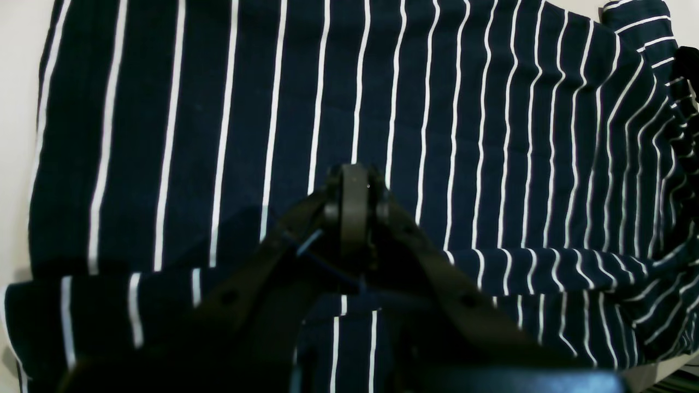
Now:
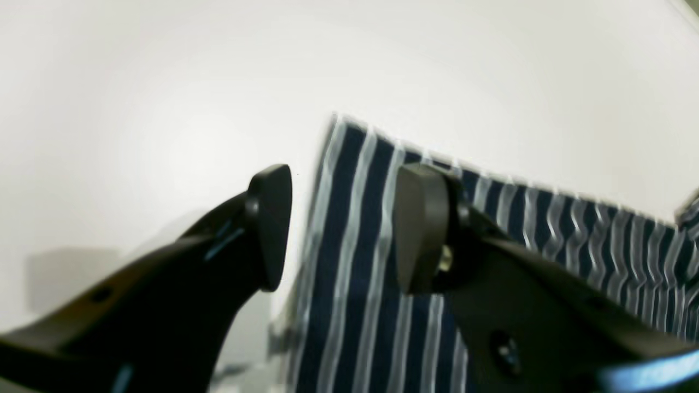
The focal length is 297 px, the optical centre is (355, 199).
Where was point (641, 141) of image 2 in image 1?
out of view
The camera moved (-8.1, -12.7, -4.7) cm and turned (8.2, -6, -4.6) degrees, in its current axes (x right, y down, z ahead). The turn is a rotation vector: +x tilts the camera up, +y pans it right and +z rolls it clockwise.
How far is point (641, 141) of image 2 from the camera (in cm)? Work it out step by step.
Match in image 1: out of view, so can't triangulate
Depth ≈ 31.1 cm
